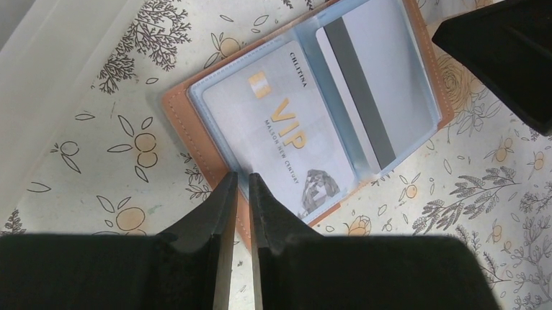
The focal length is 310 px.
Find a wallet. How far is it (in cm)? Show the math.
Pixel: (379, 146)
Endpoints: (279, 29), (364, 183)
Apparent span = √((364 - 279)² + (183 - 29)²) = 176 px
Actual span ≈ 9.7 cm
Distance = focal length · actual span / apparent span = 310 · 9.7 / 176 = 17.1 cm
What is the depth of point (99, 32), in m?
0.103
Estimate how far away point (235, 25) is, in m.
0.152
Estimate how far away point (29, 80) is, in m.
0.093
